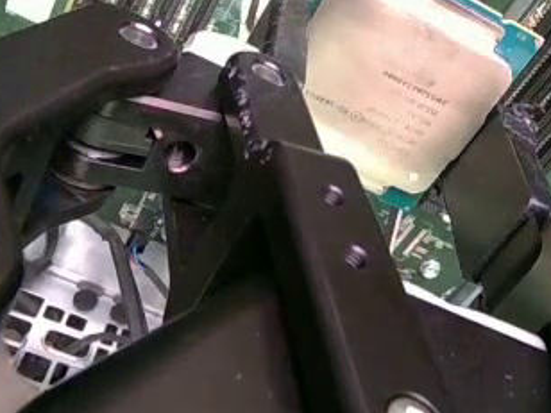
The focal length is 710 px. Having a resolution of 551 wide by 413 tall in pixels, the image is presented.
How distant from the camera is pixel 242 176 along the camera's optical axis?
0.10 metres

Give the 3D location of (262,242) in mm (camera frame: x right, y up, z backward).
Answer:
(-2, -4, -89)

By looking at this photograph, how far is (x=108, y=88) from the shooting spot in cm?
9.3

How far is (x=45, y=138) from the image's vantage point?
0.09 m

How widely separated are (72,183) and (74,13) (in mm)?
24

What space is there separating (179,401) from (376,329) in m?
0.02

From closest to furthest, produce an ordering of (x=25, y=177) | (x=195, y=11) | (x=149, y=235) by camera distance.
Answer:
(x=25, y=177)
(x=195, y=11)
(x=149, y=235)

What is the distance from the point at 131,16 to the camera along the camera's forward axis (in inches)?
4.18

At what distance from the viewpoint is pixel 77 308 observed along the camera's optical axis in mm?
321

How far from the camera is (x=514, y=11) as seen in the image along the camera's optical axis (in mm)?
203

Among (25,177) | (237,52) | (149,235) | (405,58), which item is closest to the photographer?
(25,177)

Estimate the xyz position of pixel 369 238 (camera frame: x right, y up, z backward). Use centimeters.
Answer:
(1.1, -0.4, -8.2)

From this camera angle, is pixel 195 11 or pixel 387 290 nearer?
pixel 387 290

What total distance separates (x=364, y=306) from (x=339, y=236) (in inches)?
0.40

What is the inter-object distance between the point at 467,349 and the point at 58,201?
5.8cm

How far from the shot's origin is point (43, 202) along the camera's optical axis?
10.1 centimetres

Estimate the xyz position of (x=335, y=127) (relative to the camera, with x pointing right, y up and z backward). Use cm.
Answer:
(1.3, 1.7, -15.0)

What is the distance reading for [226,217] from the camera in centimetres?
9.8

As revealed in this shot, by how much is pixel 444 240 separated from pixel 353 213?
0.628 feet

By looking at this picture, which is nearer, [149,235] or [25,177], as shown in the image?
[25,177]

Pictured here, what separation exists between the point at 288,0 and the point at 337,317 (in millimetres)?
84

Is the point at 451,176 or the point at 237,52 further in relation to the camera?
the point at 451,176

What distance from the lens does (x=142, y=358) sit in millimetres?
66
